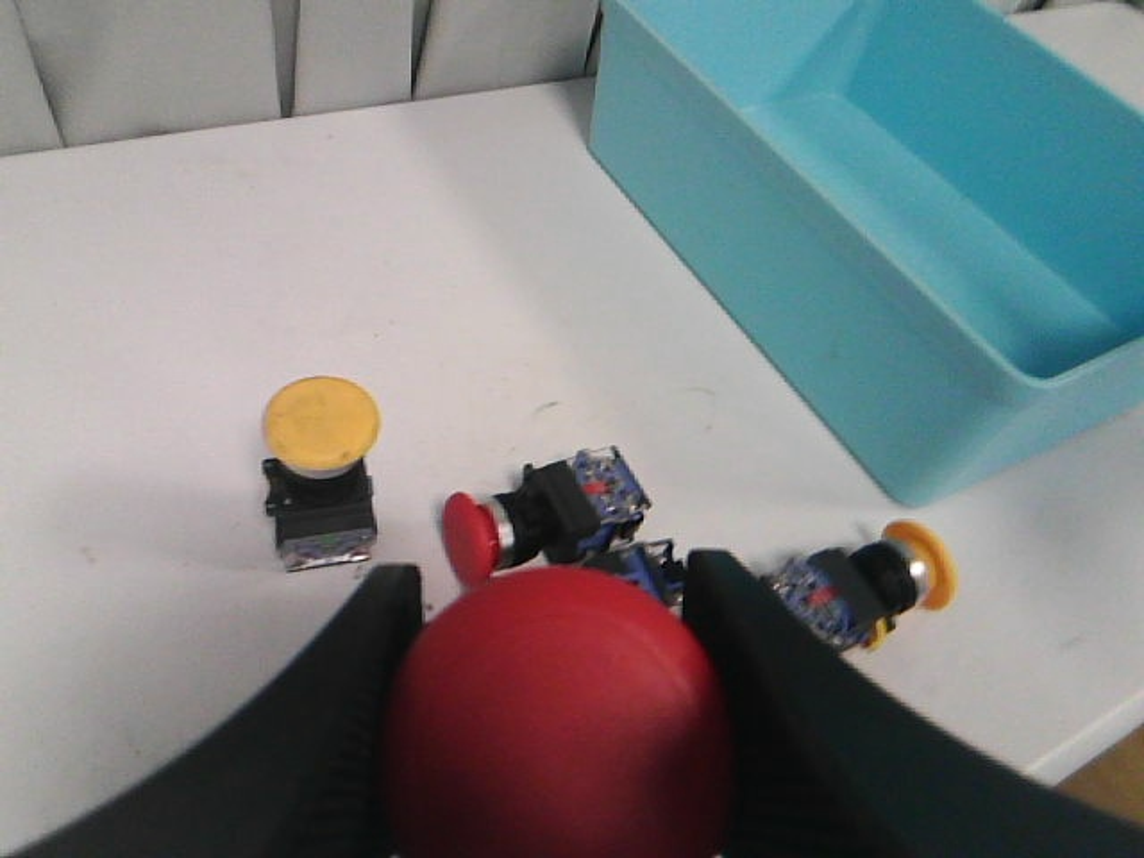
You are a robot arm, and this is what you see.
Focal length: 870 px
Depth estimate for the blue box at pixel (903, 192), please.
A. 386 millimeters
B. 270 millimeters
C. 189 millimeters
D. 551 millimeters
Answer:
D. 551 millimeters
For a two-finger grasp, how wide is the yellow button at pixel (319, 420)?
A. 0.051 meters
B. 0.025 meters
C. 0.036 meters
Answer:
C. 0.036 meters
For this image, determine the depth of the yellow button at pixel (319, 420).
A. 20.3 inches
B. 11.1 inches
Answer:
B. 11.1 inches
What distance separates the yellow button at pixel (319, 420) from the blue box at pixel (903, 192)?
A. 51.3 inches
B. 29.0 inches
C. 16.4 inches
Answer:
C. 16.4 inches
